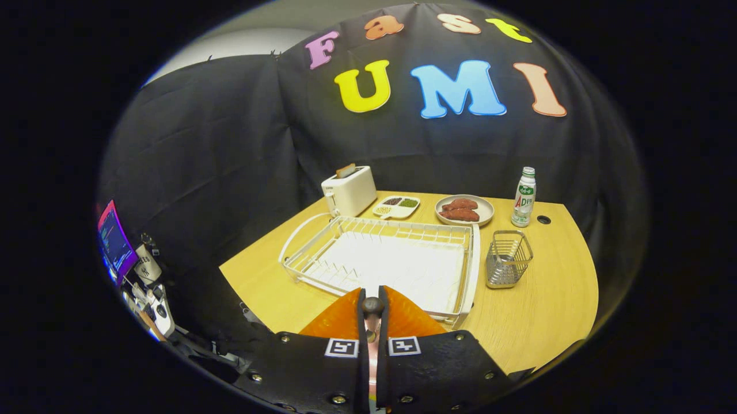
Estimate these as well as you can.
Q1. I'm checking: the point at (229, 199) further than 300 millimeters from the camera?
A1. yes

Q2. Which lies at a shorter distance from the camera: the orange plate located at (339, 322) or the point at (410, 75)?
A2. orange plate located at (339, 322)

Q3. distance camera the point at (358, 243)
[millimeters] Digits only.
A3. 528

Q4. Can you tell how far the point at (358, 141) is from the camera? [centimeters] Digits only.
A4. 86.2

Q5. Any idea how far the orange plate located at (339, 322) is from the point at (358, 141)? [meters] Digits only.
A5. 0.914

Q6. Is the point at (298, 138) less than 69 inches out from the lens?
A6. yes

